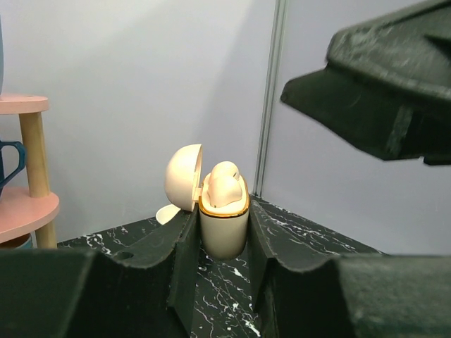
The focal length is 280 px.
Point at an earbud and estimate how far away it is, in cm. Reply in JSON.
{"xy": [224, 191], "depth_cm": 11.5}
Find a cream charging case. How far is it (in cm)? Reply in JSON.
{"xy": [223, 224], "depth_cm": 11.2}
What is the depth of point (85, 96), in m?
0.625
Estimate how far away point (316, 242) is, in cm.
77.1
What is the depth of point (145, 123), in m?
0.743
